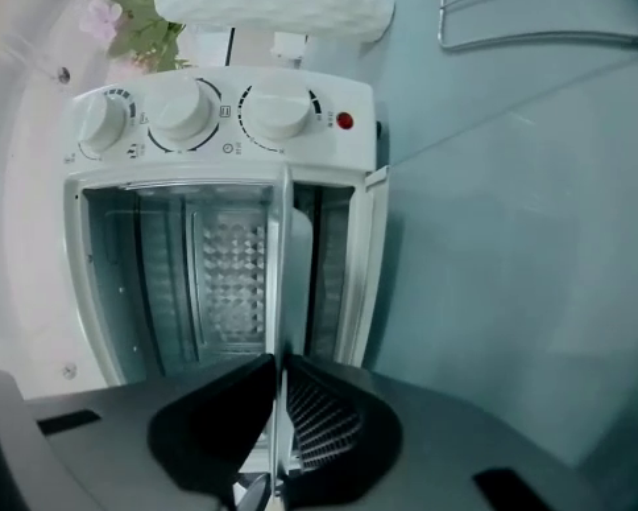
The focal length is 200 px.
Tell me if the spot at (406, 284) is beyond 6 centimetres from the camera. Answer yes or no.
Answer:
Yes
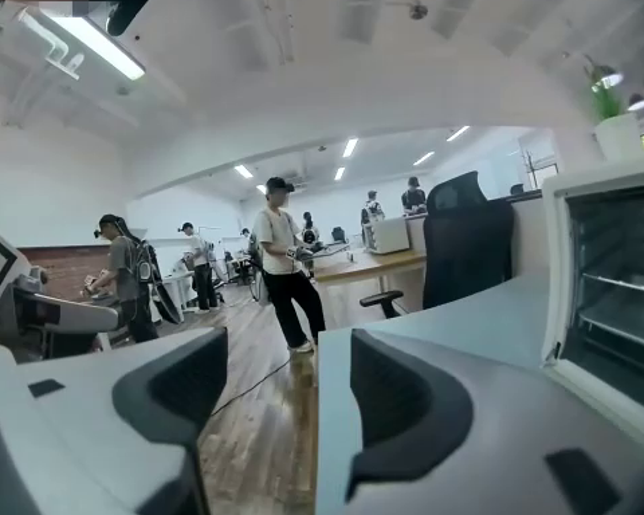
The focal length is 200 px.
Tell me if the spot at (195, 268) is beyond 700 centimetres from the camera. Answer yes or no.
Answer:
No
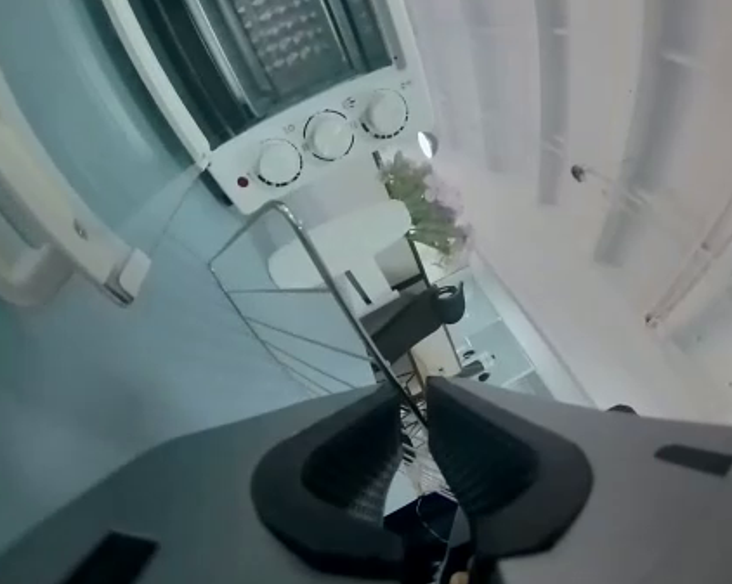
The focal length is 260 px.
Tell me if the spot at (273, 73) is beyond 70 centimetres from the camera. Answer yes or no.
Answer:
No
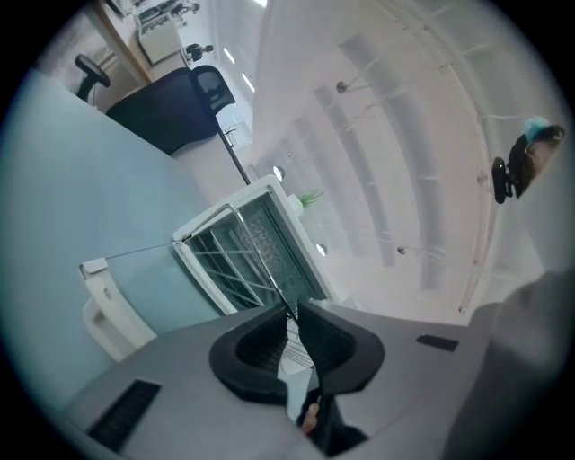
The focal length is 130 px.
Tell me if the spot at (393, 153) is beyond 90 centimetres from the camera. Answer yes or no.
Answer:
Yes
